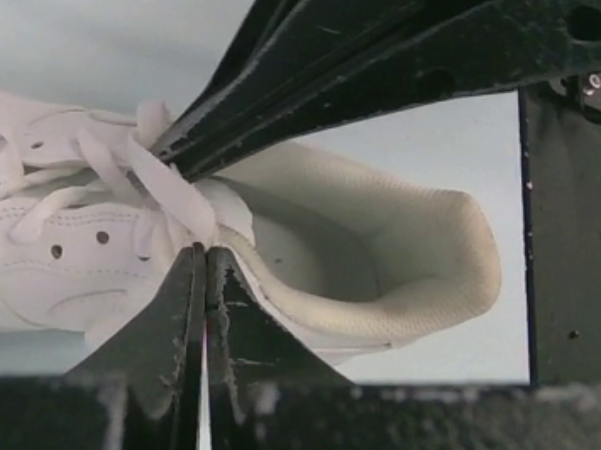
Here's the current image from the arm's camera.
Q1. Which is farther away in this picture, the spot at pixel (283, 171) or the spot at pixel (34, 144)?
A1. The spot at pixel (283, 171).

Q2. Depth check: is the spot at pixel (549, 376) in front of the spot at pixel (83, 159) from the camera's point of view?
A2. No.

Q3. Range to the spot at pixel (239, 41) (millimeters)?
A3. 188 mm.

